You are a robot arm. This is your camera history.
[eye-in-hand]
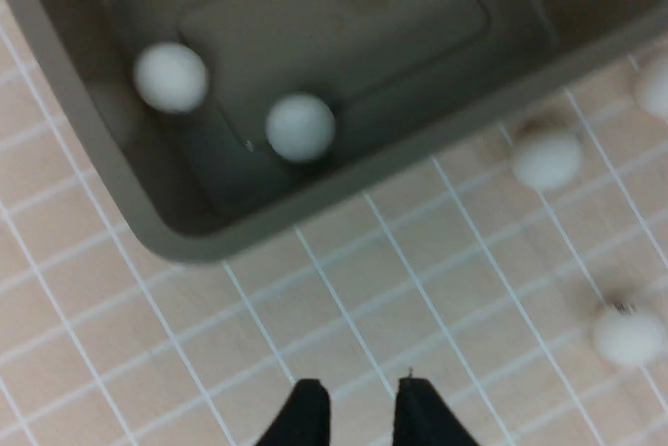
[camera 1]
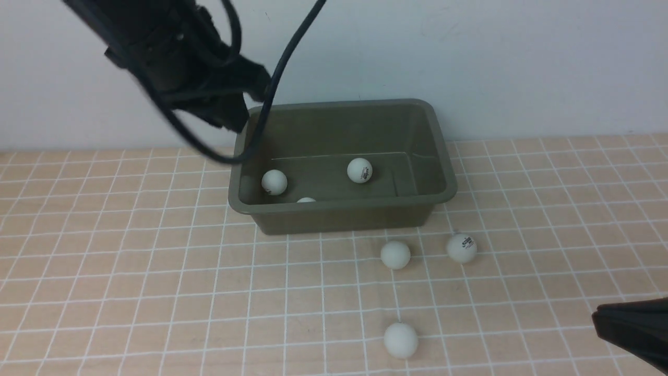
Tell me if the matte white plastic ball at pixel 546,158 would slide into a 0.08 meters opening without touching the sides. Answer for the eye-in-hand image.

yes

